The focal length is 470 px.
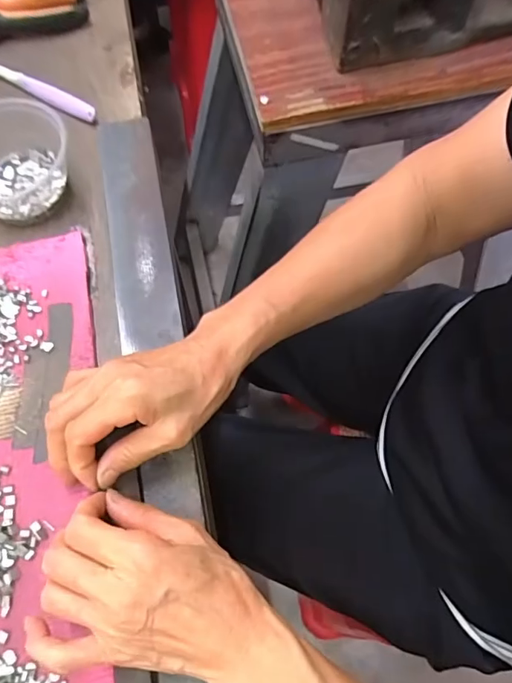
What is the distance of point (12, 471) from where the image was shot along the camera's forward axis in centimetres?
31.4

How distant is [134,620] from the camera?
231mm

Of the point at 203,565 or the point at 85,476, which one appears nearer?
the point at 203,565

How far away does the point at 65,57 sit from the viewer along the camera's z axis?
0.480 meters

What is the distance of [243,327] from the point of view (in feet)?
1.039

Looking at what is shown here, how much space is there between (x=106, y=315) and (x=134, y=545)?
0.198 metres

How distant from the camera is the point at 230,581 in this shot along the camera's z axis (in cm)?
25.2

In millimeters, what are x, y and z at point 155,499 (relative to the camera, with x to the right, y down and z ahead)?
(-71, 111, 321)

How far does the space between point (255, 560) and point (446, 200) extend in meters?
0.353

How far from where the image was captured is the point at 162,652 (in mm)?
240

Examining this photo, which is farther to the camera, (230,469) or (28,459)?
(230,469)

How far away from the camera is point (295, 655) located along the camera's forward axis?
0.240 metres

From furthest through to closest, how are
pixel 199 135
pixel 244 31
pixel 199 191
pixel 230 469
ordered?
pixel 199 191 > pixel 199 135 > pixel 244 31 > pixel 230 469

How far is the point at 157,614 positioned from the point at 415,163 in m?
0.349

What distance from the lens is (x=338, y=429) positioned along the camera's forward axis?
1.974 ft

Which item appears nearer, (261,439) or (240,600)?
(240,600)

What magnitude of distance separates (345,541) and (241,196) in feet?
2.763

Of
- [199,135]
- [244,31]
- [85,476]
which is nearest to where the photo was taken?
[85,476]

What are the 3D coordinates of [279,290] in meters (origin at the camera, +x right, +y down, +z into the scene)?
(0.016, -0.034, 0.334)

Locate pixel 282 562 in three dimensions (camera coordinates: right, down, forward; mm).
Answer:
(25, 216, 448)

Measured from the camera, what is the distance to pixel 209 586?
24.4cm

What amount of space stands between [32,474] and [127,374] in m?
0.115
